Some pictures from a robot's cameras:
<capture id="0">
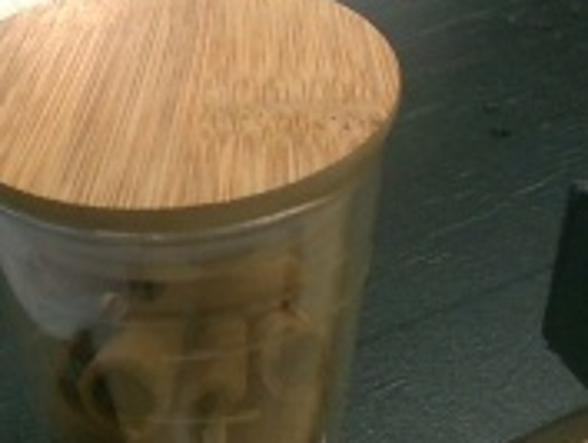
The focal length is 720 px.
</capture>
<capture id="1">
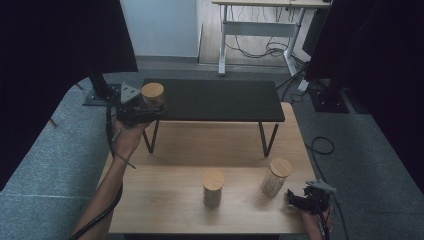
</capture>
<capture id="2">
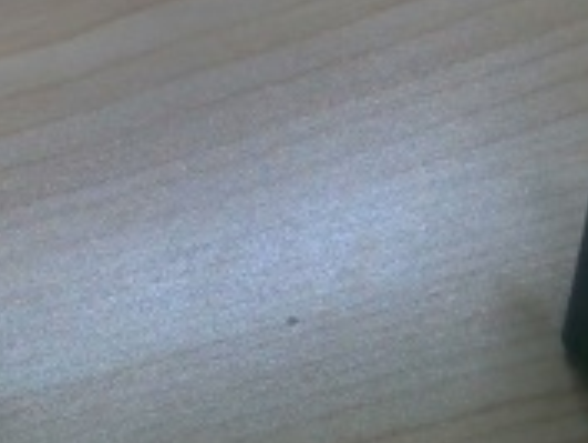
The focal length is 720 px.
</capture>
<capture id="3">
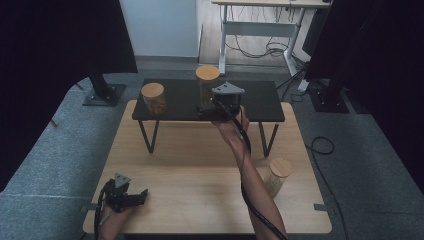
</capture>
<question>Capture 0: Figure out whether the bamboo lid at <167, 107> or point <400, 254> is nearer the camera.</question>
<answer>The bamboo lid at <167, 107></answer>
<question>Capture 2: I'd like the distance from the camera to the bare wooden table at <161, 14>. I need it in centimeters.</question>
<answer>About 11.7 cm</answer>
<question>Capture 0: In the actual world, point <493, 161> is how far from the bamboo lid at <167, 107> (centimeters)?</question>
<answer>About 15.9 cm</answer>
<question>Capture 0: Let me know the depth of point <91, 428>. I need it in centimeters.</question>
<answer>About 11.7 cm</answer>
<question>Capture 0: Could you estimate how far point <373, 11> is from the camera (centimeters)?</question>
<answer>About 31.2 cm</answer>
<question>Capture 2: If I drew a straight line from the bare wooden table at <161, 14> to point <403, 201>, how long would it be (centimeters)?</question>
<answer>About 4.9 cm</answer>
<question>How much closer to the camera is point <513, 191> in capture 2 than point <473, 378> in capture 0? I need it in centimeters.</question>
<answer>5.8 cm</answer>
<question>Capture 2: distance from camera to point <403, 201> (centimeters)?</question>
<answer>About 11.0 cm</answer>
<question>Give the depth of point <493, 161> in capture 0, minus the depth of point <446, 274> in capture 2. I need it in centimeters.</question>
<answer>12.7 cm</answer>
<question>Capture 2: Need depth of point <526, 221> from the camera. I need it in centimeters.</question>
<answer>About 11.2 cm</answer>
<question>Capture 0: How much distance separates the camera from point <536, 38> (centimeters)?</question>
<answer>About 29.5 cm</answer>
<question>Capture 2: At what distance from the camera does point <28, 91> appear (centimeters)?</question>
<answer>About 10.7 cm</answer>
